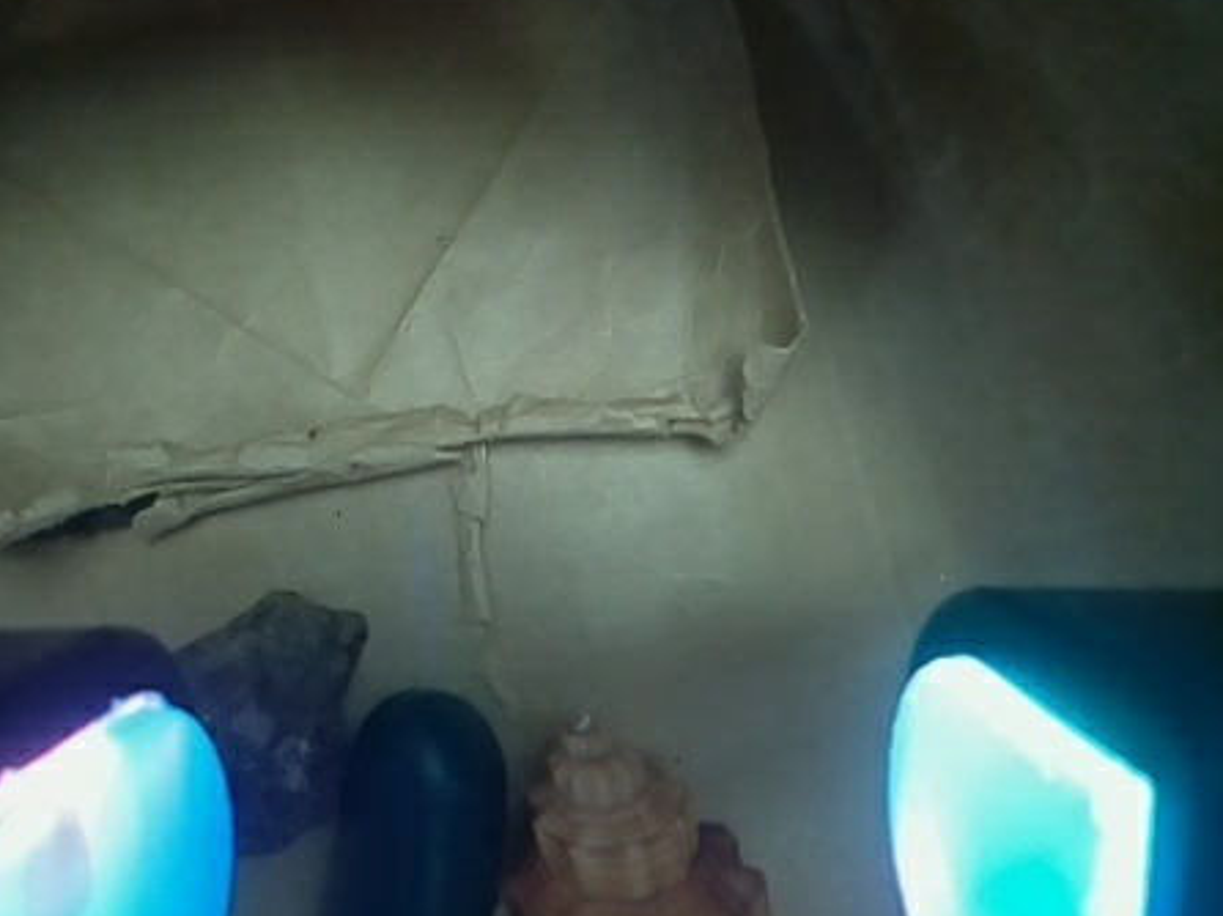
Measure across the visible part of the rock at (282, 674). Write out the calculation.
Real size ≈ 3.1 cm
Edge pixels: (256, 600), (330, 812)
Size in pixels = √((330 − 256)² + (812 − 600)²) = 225 px
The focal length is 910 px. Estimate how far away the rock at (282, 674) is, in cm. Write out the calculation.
Depth = focal length × real size / size in pixels = 910 × 3.1 / 225 = 12.5 cm
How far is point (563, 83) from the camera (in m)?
0.148
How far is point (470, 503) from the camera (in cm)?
14.2
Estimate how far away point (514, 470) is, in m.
0.143
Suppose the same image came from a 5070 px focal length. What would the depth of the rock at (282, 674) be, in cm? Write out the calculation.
Depth = focal length × real size / size in pixels = 5070 × 3.1 / 225 = 69.9 cm
